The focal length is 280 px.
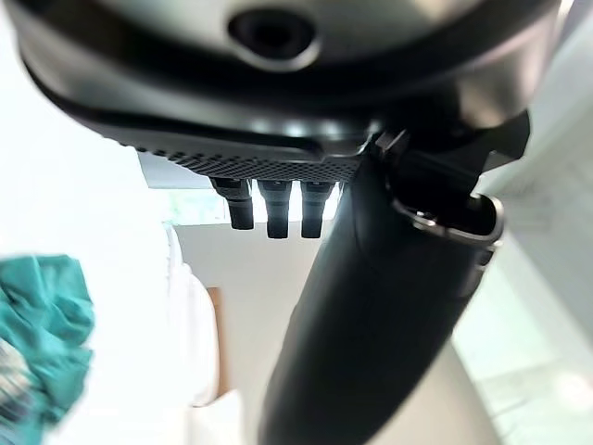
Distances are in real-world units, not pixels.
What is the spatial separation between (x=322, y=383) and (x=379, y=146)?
6.0cm

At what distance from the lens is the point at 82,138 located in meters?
0.58

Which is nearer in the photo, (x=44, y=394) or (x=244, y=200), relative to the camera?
(x=244, y=200)

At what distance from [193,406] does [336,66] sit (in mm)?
1326

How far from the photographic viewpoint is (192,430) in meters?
1.01

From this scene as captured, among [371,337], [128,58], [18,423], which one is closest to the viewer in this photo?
[128,58]

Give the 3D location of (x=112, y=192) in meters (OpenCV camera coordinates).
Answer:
(-0.505, -0.104, 0.721)

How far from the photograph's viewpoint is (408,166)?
0.196ft

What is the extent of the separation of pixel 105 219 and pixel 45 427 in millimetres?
471

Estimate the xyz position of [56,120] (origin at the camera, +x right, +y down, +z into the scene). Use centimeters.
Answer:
(-44.5, -19.7, 49.1)

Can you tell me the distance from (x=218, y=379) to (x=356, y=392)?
4.583 feet

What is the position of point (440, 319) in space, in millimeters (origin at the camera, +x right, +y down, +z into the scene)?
(30, 20, 64)

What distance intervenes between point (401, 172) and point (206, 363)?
1.35m

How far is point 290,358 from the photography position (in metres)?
0.08

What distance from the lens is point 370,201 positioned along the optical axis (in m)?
0.07

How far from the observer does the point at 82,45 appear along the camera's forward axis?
0.148ft

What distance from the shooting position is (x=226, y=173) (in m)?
0.10

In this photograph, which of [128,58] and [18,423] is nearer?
[128,58]

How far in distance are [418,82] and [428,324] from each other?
5.0cm

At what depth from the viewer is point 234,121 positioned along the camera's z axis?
0.05m

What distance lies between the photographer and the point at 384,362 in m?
0.07

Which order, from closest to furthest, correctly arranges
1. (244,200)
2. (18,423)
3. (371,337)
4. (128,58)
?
1. (128,58)
2. (371,337)
3. (244,200)
4. (18,423)

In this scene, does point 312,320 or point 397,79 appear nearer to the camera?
point 397,79
